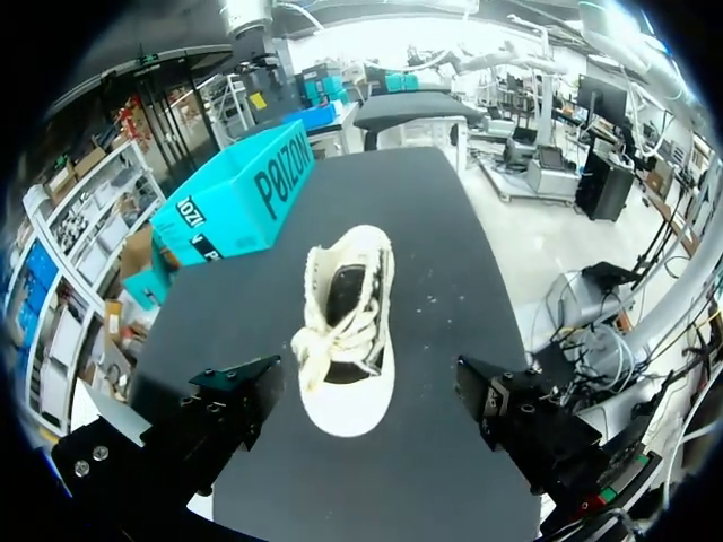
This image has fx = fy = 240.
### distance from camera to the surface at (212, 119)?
2.71 meters

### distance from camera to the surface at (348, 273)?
0.24 meters

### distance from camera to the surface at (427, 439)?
0.19 meters

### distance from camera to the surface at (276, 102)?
1.33 meters

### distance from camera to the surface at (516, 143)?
1.61 meters

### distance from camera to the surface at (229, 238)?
0.40 meters

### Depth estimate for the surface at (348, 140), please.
1.29 meters

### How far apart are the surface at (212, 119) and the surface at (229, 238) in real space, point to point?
4.19 meters

